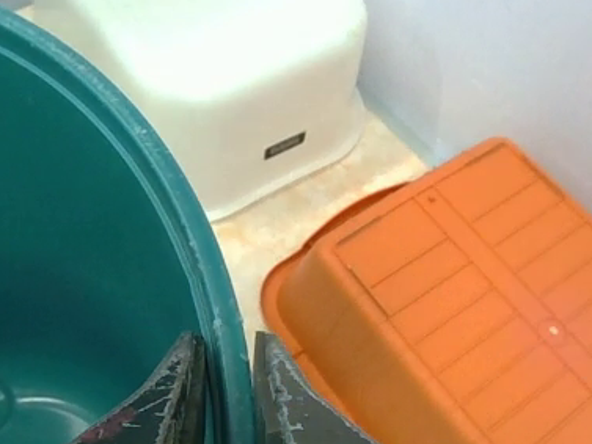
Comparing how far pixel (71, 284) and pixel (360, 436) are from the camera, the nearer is pixel (360, 436).
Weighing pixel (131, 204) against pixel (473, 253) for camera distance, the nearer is pixel (131, 204).
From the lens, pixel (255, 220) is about 64.5 cm away.
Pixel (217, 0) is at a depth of 57.9 cm.
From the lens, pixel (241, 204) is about 64.2 cm away.
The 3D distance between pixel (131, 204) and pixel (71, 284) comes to 6.3 cm.
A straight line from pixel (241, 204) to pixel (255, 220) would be 2.0 cm long.
